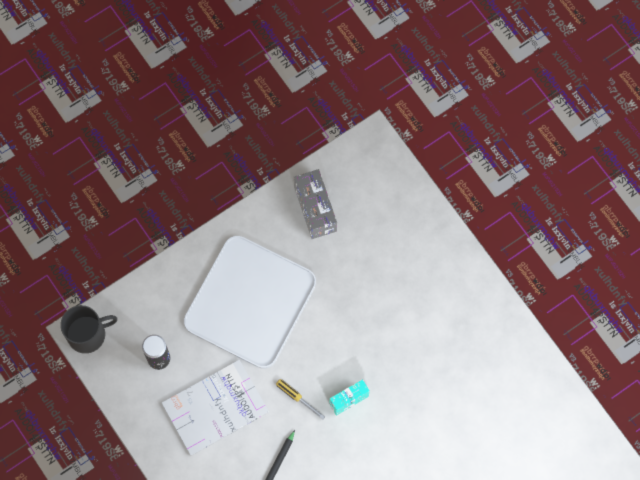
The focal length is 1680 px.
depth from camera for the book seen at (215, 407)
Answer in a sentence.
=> That's 3.78 m.
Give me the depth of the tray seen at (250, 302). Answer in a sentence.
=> The camera is 3.85 m from the tray seen at (250, 302).
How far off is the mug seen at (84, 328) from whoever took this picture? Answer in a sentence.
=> Its depth is about 3.83 m.
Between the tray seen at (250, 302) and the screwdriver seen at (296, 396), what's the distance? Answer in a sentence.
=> It's about 0.25 m.
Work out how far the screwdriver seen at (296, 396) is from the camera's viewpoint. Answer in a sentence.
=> The depth is 3.78 m.
